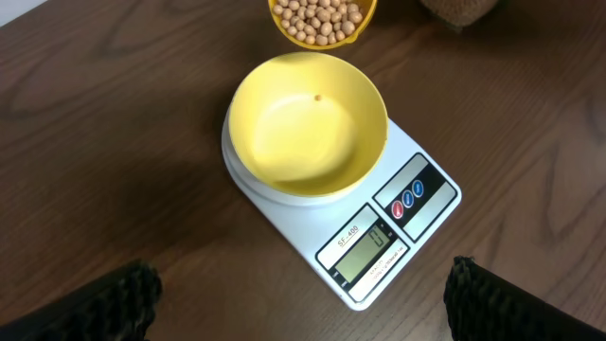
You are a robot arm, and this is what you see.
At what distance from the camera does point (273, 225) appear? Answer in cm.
28.5 cm

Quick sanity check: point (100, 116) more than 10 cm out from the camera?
yes

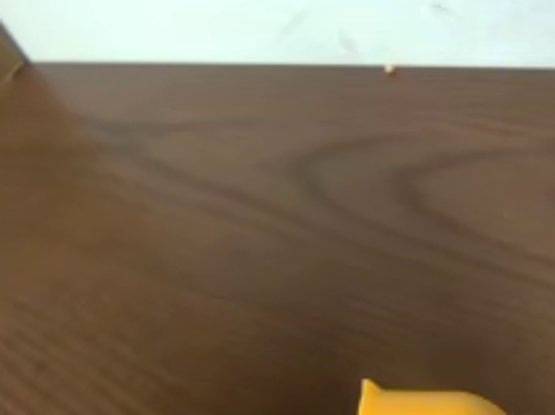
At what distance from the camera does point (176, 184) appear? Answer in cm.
59.5 cm

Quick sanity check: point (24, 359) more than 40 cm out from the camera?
yes

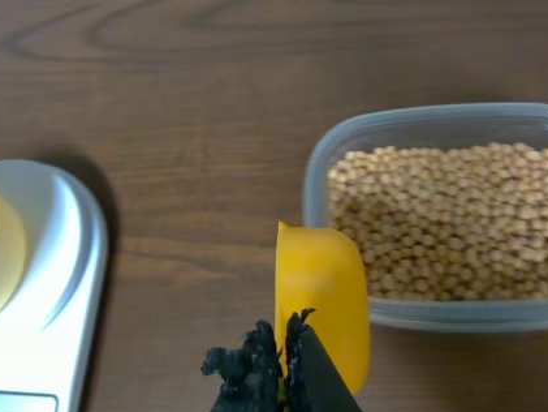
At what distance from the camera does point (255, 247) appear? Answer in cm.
29.7 cm

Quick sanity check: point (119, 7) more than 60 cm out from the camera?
no

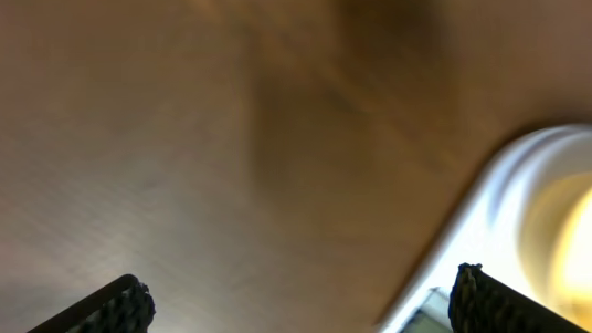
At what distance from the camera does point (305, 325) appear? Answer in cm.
24.6 cm

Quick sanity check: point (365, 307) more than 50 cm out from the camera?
no

